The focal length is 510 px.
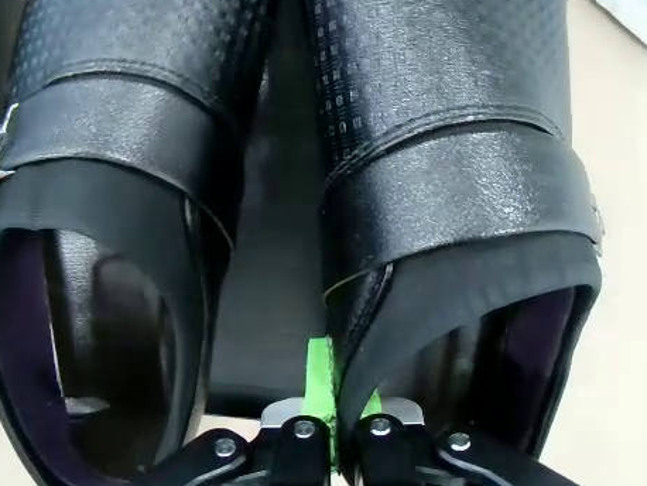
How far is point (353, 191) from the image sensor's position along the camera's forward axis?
0.360 feet

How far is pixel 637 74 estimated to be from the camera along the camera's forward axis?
0.315 m

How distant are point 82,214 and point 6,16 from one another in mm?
183

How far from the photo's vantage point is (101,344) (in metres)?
0.176

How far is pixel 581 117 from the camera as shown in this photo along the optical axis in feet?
1.021

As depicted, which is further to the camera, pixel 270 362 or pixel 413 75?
pixel 270 362

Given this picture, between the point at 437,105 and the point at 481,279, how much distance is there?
38 millimetres

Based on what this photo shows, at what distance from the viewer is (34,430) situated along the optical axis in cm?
14.6

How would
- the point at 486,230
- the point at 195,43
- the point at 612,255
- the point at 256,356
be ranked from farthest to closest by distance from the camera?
1. the point at 612,255
2. the point at 256,356
3. the point at 195,43
4. the point at 486,230

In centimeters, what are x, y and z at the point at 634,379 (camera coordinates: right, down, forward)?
(24.2, 10.7, 33.6)

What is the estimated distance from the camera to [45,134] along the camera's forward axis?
4.09 inches

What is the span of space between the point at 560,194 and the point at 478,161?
1.9 centimetres

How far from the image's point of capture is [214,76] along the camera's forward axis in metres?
0.123

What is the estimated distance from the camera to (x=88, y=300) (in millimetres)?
173

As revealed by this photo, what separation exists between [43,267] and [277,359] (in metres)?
0.111

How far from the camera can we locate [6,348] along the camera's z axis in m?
0.141

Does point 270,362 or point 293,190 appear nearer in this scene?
point 293,190

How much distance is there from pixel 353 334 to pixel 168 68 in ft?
0.249

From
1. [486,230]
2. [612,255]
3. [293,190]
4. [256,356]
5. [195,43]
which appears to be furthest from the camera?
[612,255]

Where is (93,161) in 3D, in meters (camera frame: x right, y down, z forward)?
(-0.050, -0.017, 0.102)

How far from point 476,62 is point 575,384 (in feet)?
0.990

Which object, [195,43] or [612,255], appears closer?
[195,43]

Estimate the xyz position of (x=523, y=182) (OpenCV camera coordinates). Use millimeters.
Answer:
(40, -12, 98)
